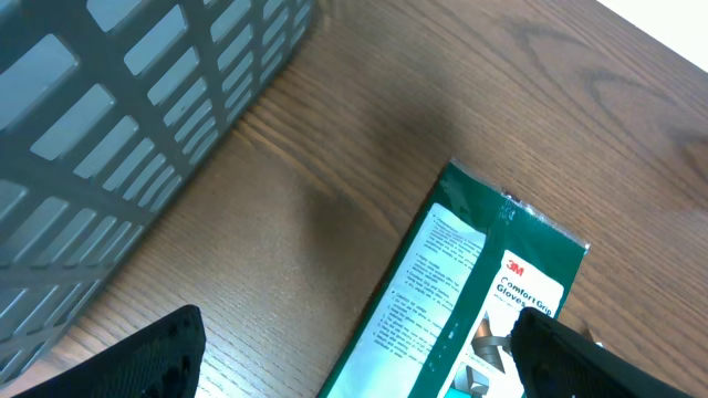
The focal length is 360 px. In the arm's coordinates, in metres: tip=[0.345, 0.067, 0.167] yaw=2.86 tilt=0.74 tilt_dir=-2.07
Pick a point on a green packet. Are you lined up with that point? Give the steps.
Green packet: at (485, 263)
Spot straight below the gripper: (306, 306)
Offset right in the image: about 0.136 m
Offset up in the image: about 0.033 m
Image right, in the arm's axes = (cos(yaw), sin(yaw)) = (cos(2.86), sin(2.86)) = (-0.961, 0.278)
Image up, in the arm's axes = (-sin(yaw), cos(yaw)) = (-0.278, -0.961)
Move = offset right * image right + offset up * image up = 0.136 * (-0.961, 0.278) + 0.033 * (-0.278, -0.961) = (-0.140, 0.006) m
New position = tip + move = (0.345, 0.067) + (-0.140, 0.006) = (0.205, 0.073) m
Length of the move = sqrt((-0.140)^2 + 0.006^2) = 0.140 m
Lined up (within 0.02 m)? 0.140 >= 0.02, so no
